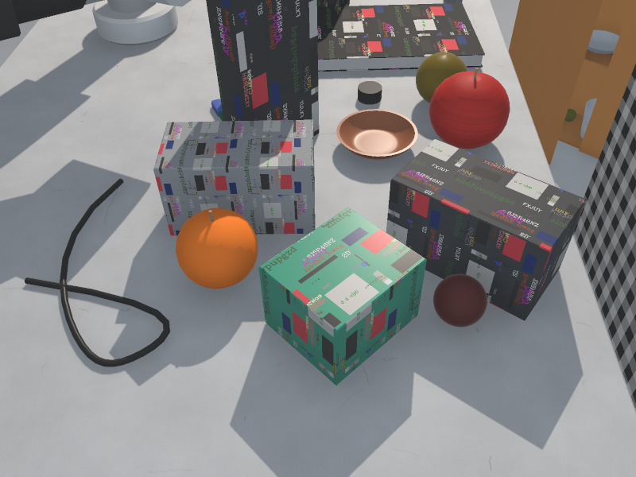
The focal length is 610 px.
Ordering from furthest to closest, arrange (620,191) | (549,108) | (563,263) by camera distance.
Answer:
(549,108) > (620,191) > (563,263)

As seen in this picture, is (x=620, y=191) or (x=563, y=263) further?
(x=620, y=191)

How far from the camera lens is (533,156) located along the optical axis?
2.017 feet

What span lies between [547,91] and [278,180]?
4.937 ft

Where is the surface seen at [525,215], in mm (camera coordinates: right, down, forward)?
(150, -17, 440)

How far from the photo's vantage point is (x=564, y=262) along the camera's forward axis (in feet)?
1.678

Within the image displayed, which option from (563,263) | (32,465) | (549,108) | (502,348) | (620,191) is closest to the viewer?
(32,465)

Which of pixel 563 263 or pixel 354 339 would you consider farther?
pixel 563 263

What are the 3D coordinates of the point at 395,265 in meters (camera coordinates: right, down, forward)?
(0.054, 0.019, 0.425)

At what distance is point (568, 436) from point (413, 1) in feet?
2.181

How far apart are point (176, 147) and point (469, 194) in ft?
0.787

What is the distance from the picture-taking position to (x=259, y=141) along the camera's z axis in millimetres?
511

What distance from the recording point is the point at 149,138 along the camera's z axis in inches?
25.43

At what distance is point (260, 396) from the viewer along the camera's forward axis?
0.427m

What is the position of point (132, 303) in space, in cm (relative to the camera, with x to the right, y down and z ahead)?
(-14.7, 5.1, 48.2)

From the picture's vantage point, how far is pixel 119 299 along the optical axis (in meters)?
0.484

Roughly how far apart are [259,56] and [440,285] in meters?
0.252

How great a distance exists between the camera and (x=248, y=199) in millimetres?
511

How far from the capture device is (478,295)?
44.2 cm

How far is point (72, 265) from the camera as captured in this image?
0.517 metres

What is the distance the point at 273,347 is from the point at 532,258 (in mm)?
197

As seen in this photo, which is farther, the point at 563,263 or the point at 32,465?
the point at 563,263

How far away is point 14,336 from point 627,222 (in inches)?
35.52
